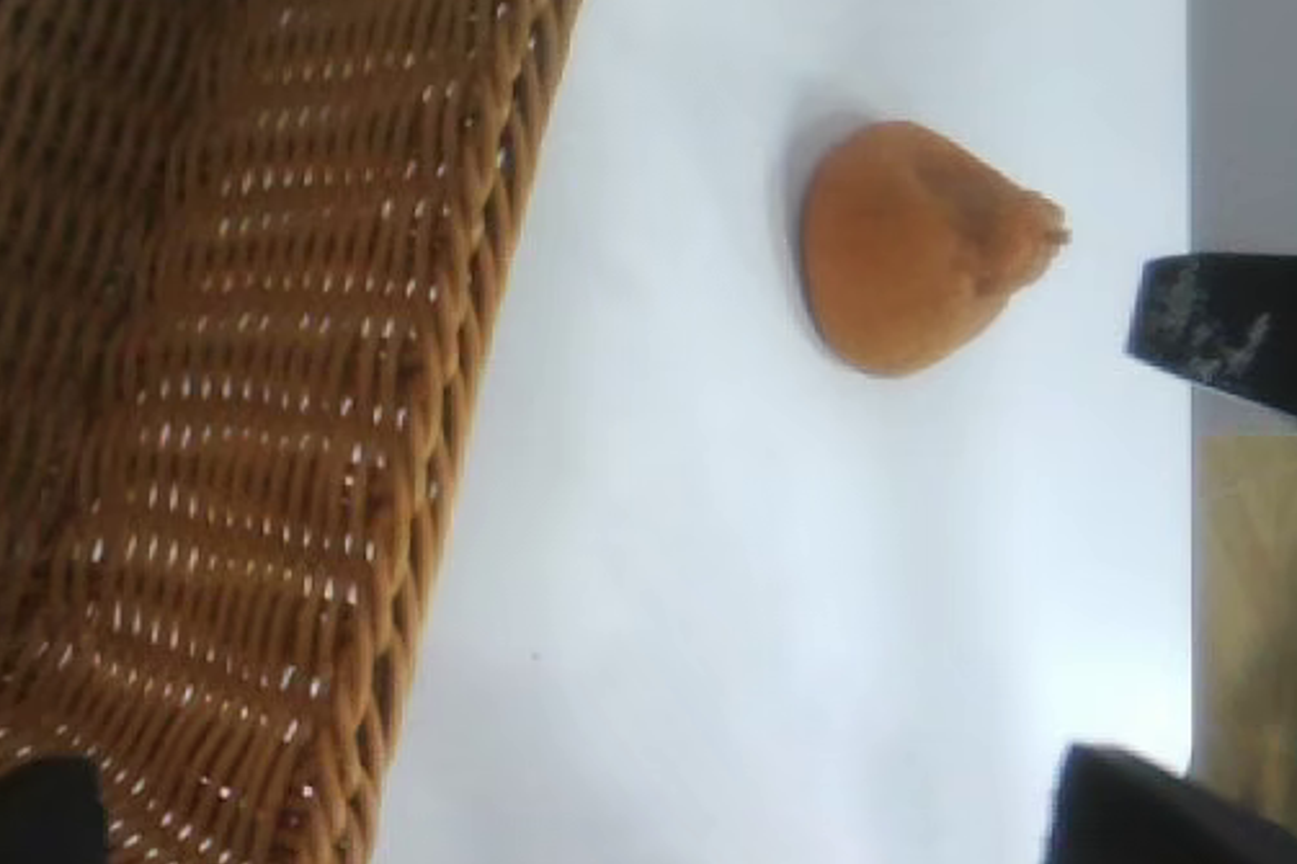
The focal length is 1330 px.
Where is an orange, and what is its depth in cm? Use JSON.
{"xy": [914, 246], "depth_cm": 42.1}
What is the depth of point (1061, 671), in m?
0.612
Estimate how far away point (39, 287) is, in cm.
25.3
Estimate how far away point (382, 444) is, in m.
0.226
